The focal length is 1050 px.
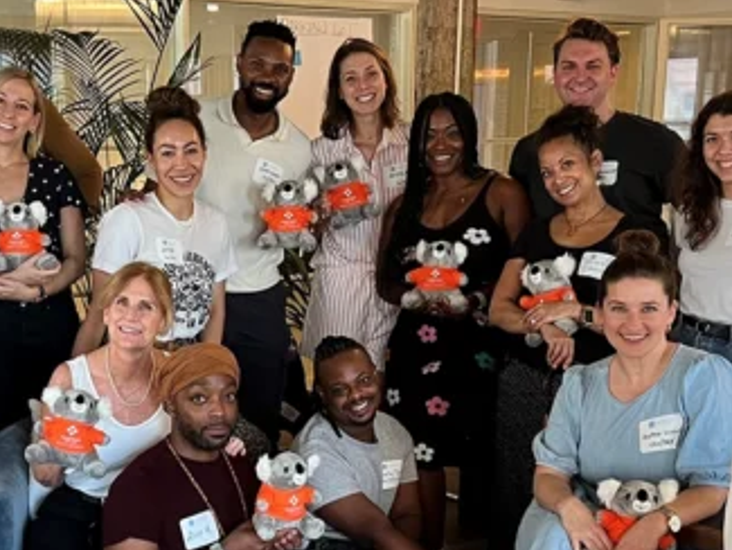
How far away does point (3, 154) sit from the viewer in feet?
9.29

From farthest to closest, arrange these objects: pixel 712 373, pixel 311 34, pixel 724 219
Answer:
pixel 311 34 > pixel 724 219 > pixel 712 373

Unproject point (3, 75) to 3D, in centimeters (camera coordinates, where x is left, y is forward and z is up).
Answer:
(100, 279, 55)

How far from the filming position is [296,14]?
19.2ft

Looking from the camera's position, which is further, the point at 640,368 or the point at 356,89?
the point at 356,89

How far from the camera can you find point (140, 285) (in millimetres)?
2492

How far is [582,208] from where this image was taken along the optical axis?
288cm

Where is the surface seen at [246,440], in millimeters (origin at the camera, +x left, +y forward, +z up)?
(309, 2683, -427)

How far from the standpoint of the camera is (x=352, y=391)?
274 cm

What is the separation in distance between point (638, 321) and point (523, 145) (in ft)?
3.88

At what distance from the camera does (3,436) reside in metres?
2.64

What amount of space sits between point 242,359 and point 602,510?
1264 mm

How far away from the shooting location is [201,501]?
7.87 ft

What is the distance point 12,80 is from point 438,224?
1.27 metres

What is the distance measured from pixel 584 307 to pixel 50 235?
1.46m

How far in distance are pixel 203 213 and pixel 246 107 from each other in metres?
0.44

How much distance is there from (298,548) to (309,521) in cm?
16

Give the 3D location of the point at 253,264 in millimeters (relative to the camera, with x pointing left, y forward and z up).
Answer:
(344, 3159, 31)

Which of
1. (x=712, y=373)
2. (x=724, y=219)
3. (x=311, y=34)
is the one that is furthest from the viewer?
(x=311, y=34)

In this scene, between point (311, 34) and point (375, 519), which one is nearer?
point (375, 519)

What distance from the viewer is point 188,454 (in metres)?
2.44

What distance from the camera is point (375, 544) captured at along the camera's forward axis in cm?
276

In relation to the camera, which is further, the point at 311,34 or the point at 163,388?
the point at 311,34
